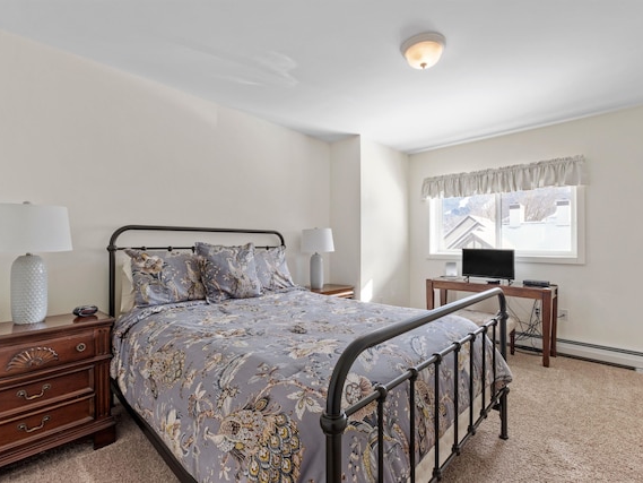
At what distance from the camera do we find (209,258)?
2560mm

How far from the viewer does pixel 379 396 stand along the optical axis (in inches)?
39.3

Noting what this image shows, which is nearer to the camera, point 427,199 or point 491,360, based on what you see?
point 491,360

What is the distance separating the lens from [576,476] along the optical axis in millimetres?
1612

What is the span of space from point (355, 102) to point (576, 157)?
230 centimetres

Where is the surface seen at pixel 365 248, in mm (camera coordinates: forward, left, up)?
(3882, -510, -78)

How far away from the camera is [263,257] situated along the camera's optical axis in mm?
2920

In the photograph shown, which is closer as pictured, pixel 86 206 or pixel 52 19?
pixel 52 19

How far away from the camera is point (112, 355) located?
6.61 ft

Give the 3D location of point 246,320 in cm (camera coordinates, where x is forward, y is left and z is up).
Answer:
(192, 42, -45)

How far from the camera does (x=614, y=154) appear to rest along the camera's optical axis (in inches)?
124

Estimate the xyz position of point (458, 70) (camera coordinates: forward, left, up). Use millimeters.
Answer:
(2428, -993, 1237)

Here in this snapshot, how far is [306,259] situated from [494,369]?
7.67 feet

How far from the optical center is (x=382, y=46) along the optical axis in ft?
7.07

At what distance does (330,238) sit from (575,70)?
7.95 ft

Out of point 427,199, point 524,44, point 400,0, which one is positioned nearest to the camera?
point 400,0

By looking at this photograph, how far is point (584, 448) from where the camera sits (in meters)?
1.83

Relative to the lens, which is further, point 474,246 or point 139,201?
point 474,246

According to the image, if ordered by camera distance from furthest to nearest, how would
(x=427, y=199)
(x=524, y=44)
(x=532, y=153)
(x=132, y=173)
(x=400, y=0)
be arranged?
(x=427, y=199), (x=532, y=153), (x=132, y=173), (x=524, y=44), (x=400, y=0)

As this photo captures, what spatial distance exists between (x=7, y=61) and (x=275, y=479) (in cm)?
277

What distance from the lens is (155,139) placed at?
2.72 metres

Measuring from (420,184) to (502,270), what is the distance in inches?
60.9

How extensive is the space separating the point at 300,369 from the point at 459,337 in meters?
0.91
